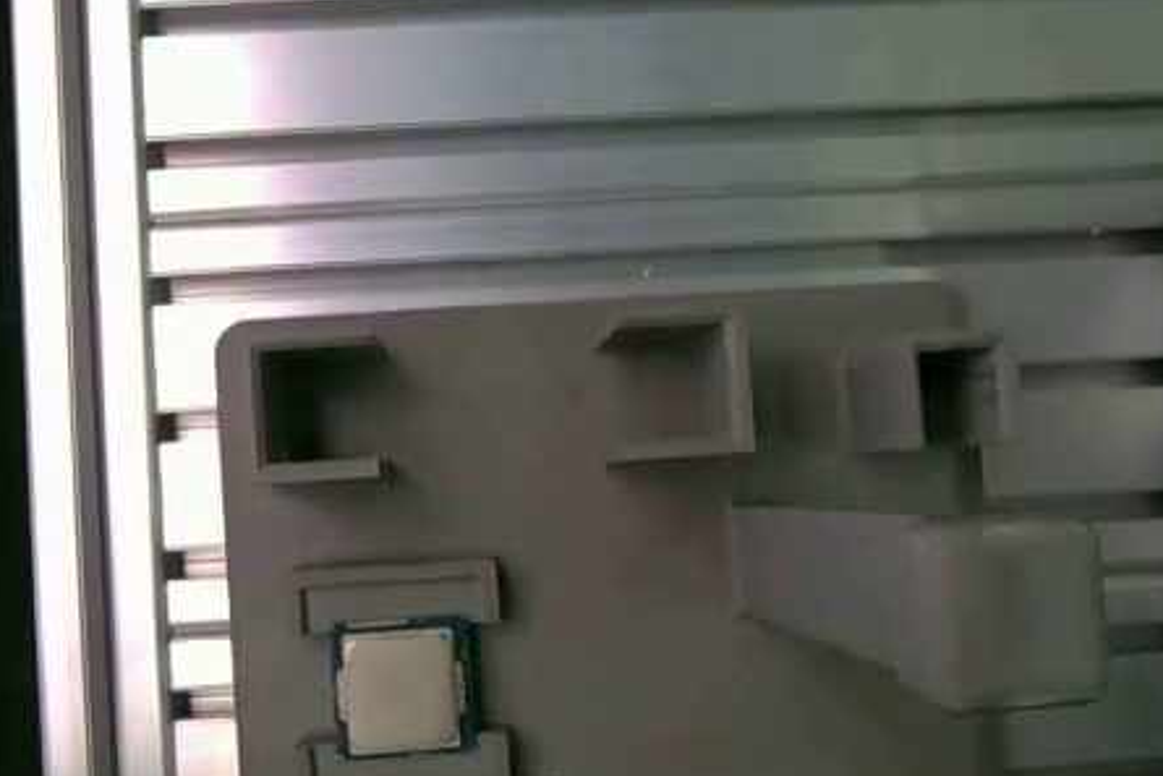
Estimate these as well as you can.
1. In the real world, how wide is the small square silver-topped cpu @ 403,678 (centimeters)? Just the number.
3.5
